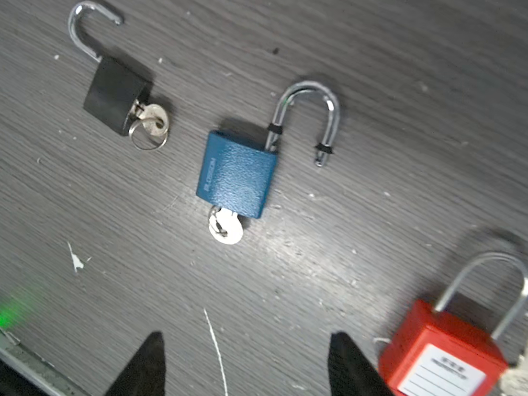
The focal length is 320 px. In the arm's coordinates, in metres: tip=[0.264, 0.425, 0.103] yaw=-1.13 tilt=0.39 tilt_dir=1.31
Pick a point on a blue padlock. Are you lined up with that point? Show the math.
Blue padlock: at (235, 174)
Going straight down, the gripper lands at: (296, 226)
Offset right in the picture ~ -0.029 m
Offset up in the picture ~ 0.030 m
Picture right, in the arm's axes = (cos(yaw), sin(yaw)) = (cos(-1.13), sin(-1.13)) = (0.427, -0.904)
Picture up, in the arm's axes = (-sin(yaw), cos(yaw)) = (0.904, 0.427)
Move = offset right * picture right + offset up * picture up = -0.029 * (0.427, -0.904) + 0.030 * (0.904, 0.427) = (0.015, 0.039) m
Target = tip + move = (0.264, 0.425) + (0.015, 0.039) = (0.279, 0.464) m
Distance to move = sqrt(0.015**2 + 0.039**2) = 0.042 m
Lined up (within 0.02 m)? 0.042 >= 0.02, so no
